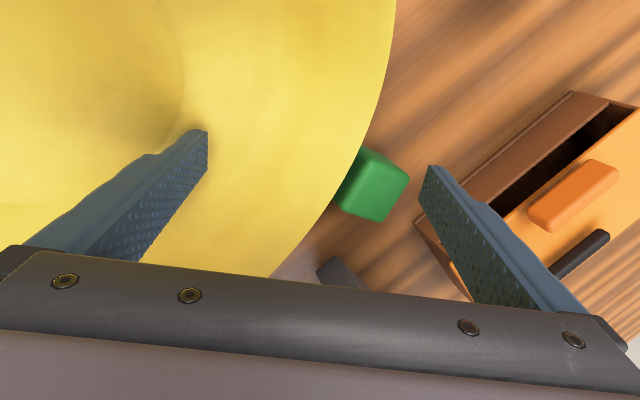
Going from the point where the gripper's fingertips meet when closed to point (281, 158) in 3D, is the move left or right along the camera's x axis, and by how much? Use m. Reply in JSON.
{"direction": "left", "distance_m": 0.023}

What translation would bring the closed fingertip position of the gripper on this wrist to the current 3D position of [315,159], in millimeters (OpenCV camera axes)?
(-1, -6, 9)

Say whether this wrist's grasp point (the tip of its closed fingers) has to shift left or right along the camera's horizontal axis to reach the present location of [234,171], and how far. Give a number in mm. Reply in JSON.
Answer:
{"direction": "left", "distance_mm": 53}

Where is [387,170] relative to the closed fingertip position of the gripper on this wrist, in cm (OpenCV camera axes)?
(4.4, 0.1, 1.5)

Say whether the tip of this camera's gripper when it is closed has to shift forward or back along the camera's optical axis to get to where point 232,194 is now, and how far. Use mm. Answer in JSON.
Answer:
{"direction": "forward", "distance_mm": 21}

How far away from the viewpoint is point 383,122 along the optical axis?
0.250 metres

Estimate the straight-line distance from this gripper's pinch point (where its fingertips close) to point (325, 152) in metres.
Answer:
0.012

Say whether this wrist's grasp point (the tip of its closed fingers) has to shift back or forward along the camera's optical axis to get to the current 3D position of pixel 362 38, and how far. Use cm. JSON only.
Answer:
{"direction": "back", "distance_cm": 4.1}

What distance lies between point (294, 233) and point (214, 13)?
13.0 cm

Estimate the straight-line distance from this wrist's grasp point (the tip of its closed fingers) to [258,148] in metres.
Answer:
0.042

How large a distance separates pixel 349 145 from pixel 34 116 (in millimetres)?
148

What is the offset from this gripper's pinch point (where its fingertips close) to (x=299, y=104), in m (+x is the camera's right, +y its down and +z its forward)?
(-0.011, -0.036, -0.002)

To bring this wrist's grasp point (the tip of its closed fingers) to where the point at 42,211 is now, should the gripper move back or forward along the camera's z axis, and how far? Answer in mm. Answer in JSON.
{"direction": "back", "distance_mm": 39}

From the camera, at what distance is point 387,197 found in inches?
9.17

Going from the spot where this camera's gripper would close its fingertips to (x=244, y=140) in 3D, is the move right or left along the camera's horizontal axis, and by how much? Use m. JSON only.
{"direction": "left", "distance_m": 0.045}

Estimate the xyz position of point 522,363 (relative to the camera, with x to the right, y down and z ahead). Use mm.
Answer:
(40, 32, 68)

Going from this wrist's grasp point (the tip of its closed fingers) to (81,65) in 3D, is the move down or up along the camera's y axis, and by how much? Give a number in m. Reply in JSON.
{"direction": "up", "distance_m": 0.036}

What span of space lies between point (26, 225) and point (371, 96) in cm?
17.9

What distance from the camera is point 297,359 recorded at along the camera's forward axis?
64 mm

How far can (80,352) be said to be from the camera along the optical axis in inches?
2.18
